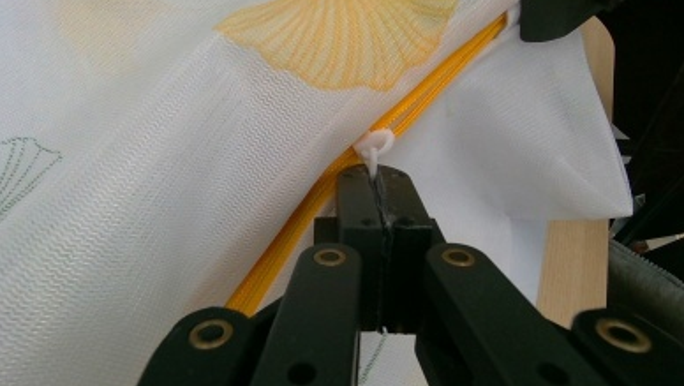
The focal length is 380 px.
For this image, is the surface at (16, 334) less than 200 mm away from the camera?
yes
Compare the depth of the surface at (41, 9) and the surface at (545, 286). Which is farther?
the surface at (545, 286)
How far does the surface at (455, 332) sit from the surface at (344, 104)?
68 mm
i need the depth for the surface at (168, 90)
108 mm
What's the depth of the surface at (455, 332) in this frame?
60 mm
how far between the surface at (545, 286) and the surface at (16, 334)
210 mm
